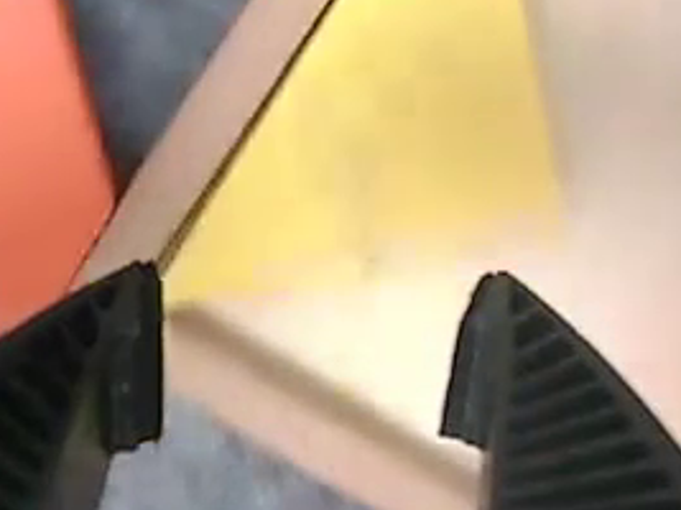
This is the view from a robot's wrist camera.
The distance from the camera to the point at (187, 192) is 7.2 in.
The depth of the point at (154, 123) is 7.3 in.
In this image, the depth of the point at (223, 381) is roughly 7.7 in.
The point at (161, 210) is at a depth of 7.2 in.
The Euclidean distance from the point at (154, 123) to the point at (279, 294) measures 1.4 in.
